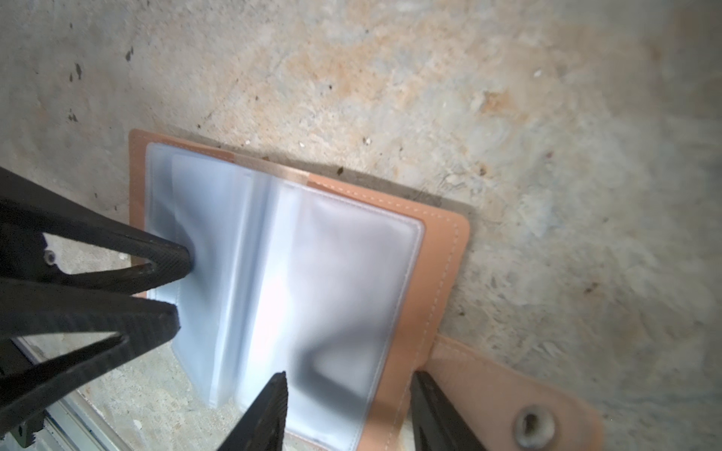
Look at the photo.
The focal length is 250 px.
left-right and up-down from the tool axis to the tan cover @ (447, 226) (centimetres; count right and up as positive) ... +4, +5
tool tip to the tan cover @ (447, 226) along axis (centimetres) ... 2
